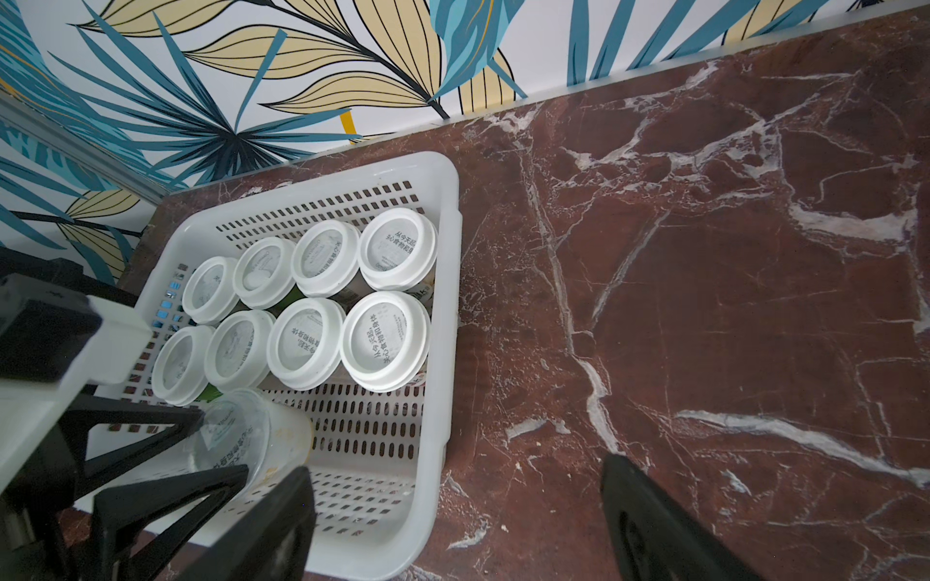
Seen from the wrist camera, if the yogurt cup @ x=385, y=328 were carried over to a box held by the gripper, which way would the yogurt cup move, left or right?
A: left
B: right
Answer:
B
Shifting the gripper to the camera's left: is that moving closer to the yogurt cup?
A: yes
B: no
Answer:
A
